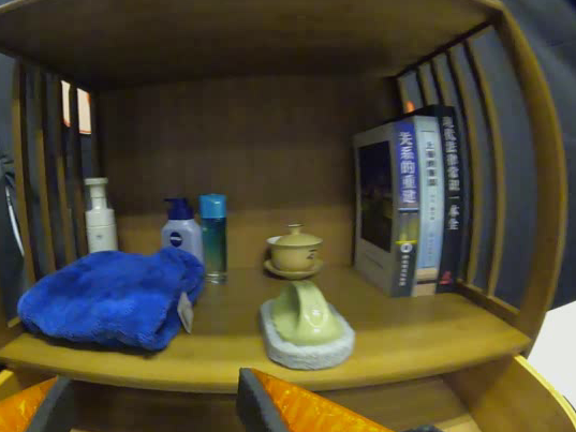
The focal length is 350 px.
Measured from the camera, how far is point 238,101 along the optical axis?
0.61m

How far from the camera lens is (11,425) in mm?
69

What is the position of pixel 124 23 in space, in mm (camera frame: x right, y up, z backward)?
(-158, 262, -316)

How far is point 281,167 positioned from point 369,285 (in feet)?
0.90

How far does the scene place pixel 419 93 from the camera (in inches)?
21.14

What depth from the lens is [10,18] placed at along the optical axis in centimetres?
22.0

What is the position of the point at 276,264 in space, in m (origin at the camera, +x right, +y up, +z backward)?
(-0.017, -0.088, -0.563)

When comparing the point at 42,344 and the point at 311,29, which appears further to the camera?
the point at 311,29

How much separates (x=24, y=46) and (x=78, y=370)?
0.43m

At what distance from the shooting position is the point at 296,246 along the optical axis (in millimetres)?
534

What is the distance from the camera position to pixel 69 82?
0.45 m

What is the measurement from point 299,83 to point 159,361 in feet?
1.86

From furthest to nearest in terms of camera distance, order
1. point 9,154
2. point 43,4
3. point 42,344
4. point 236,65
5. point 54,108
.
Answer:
point 9,154 → point 236,65 → point 54,108 → point 42,344 → point 43,4

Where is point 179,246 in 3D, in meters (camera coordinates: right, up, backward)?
(-0.167, -0.054, -0.526)

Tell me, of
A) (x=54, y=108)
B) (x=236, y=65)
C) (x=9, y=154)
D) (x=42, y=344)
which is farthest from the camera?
(x=9, y=154)

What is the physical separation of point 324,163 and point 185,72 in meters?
0.30

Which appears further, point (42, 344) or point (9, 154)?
point (9, 154)

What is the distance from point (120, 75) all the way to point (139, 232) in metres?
0.33

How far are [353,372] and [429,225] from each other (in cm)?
26.0

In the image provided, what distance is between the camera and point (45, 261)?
36.0 centimetres

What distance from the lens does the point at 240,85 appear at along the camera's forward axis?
1.982 feet

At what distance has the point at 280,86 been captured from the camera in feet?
2.01

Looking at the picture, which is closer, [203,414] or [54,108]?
[203,414]
